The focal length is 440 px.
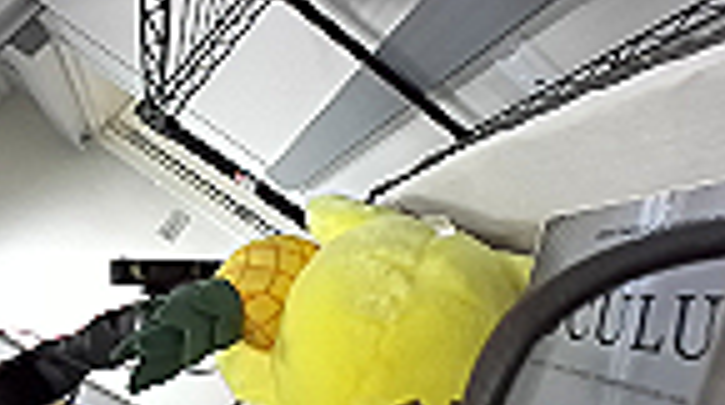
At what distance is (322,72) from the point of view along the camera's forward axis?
48.6cm

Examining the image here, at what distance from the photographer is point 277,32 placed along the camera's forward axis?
18.49 inches

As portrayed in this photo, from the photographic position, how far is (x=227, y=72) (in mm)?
596

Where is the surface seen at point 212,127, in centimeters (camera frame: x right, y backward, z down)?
(-26.8, -78.1, -13.4)

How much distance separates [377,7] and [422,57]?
58 millimetres

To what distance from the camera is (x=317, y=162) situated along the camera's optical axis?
0.682 metres

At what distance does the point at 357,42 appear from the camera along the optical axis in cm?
41.8

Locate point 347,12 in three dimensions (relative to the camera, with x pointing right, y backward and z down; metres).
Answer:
(-0.013, -0.395, -0.170)

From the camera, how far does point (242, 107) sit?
0.661 meters

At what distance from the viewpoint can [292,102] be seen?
0.573 meters

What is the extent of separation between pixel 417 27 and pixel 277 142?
1.221ft

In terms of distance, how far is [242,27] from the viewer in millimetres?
493

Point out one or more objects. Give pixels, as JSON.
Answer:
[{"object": "plush", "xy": [377, 312]}]
